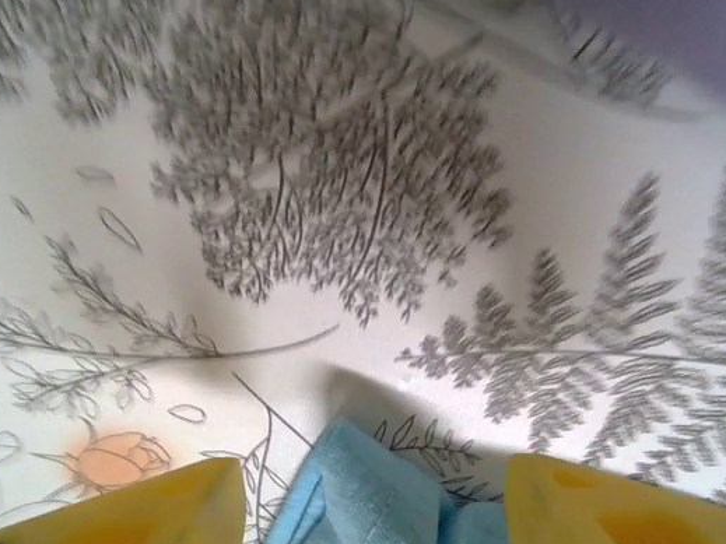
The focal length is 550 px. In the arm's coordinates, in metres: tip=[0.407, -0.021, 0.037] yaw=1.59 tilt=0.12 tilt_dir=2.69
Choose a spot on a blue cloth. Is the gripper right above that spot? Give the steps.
Blue cloth: at (369, 537)
Going straight down, the gripper lands at: (371, 441)
Offset right in the picture ~ 0.000 m
Offset up in the picture ~ -0.011 m
Picture right, in the arm's axes = (cos(yaw), sin(yaw)) = (cos(1.59), sin(1.59)) = (-0.019, 1.000)
Picture up, in the arm's axes = (-sin(yaw), cos(yaw)) = (-1.000, -0.019)
Move = offset right * picture right + offset up * picture up = 0.000 * (-0.019, 1.000) + (-0.011) * (-1.000, -0.019) = (0.011, 0.000) m
Goal = tip + move = (0.407, -0.021) + (0.011, 0.000) = (0.418, -0.021) m
Distance to move = sqrt(0.011**2 + 0.000**2) = 0.011 m
Lined up (within 0.02 m)? 0.011 < 0.02, so yes
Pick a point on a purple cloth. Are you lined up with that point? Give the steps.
Purple cloth: at (715, 7)
Going straight down, the gripper lands at: (371, 441)
Offset right in the picture ~ 0.054 m
Offset up in the picture ~ 0.075 m
Picture right, in the arm's axes = (cos(yaw), sin(yaw)) = (cos(1.59), sin(1.59)) = (-0.019, 1.000)
Picture up, in the arm's axes = (-sin(yaw), cos(yaw)) = (-1.000, -0.019)
Move = offset right * picture right + offset up * picture up = 0.054 * (-0.019, 1.000) + 0.075 * (-1.000, -0.019) = (-0.076, 0.053) m
Goal = tip + move = (0.407, -0.021) + (-0.076, 0.053) = (0.331, 0.032) m
Distance to move = sqrt((-0.076)**2 + 0.053**2) = 0.093 m
Lined up (within 0.02 m)? 0.093 >= 0.02, so no
